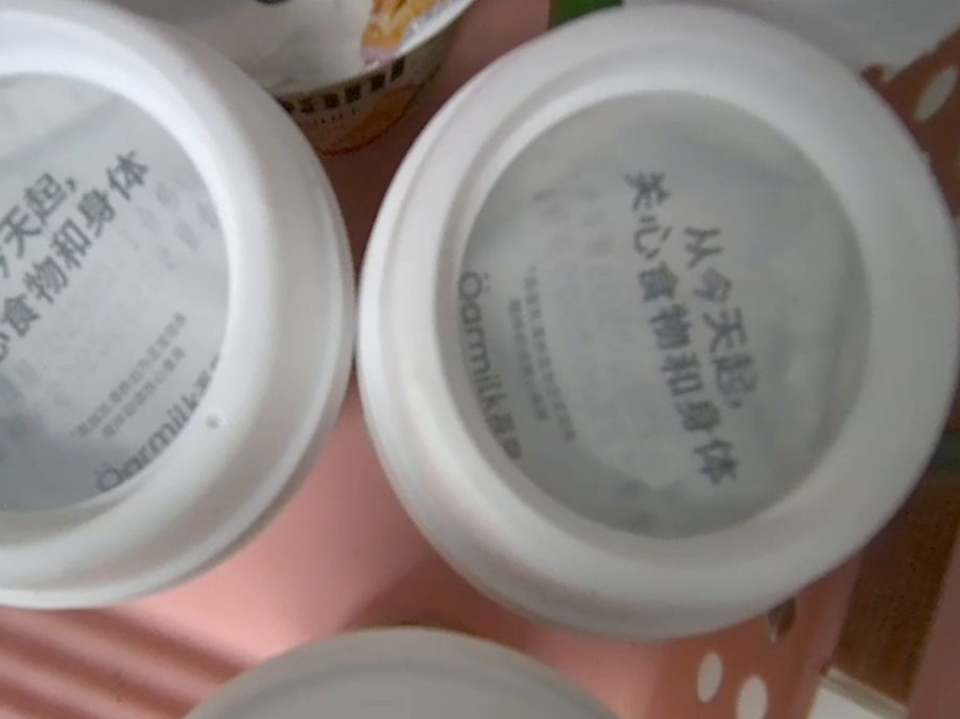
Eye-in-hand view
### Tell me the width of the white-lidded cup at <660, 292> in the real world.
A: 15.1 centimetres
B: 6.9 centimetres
B: 6.9 centimetres

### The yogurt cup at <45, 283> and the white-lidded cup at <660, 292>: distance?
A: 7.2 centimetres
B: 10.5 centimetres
A: 7.2 centimetres

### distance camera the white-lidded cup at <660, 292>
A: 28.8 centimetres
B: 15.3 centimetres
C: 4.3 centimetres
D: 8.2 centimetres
D: 8.2 centimetres

